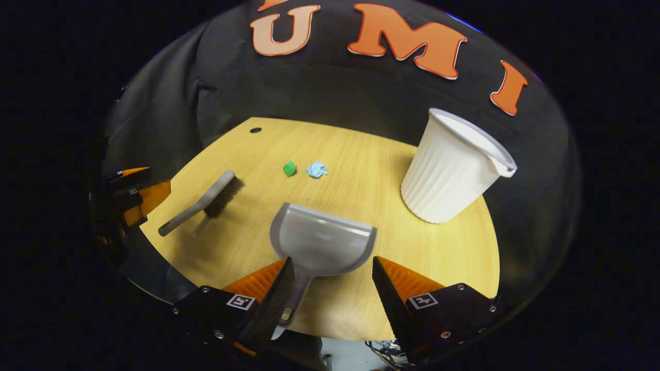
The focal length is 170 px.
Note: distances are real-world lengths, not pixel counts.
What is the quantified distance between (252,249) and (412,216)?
35.3cm

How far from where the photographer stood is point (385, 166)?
1.540ft

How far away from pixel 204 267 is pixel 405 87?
697 millimetres

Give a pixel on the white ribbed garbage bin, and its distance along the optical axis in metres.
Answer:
[454, 165], 0.205 metres

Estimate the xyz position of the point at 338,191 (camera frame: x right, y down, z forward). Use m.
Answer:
(0.017, 0.007, 0.393)

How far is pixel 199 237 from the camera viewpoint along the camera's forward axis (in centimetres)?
25.1

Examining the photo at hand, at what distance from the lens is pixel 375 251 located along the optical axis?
0.288 meters

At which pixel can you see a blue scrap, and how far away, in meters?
(316, 169), 0.421 meters

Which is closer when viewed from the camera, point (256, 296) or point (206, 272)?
point (256, 296)

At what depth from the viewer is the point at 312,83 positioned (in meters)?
0.441

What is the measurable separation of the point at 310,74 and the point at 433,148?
0.460 metres

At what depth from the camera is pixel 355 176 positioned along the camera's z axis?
43.1 centimetres

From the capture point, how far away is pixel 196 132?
0.483 m

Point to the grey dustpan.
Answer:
[319, 242]

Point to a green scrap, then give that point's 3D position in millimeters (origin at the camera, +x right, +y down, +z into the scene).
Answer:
(290,168), at (-104, -60, 404)

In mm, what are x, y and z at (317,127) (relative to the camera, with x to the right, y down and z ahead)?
(-52, -276, 598)

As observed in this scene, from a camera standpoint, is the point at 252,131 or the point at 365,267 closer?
the point at 365,267

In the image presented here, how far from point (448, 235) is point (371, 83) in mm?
517

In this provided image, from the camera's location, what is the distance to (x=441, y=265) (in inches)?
10.20

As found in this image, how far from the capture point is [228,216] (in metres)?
0.305

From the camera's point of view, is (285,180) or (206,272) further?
(285,180)
